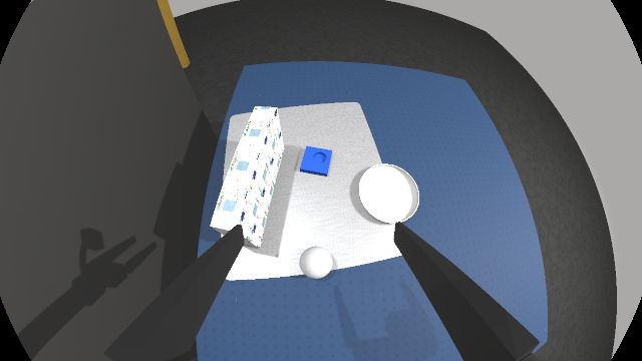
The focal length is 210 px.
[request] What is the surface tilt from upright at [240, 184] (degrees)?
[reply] 90 deg
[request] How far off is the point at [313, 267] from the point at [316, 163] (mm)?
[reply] 221 millimetres
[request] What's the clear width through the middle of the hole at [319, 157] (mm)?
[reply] 30 millimetres
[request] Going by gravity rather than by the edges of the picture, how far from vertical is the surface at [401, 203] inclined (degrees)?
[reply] 90 deg
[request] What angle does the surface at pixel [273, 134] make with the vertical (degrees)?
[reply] 0 deg
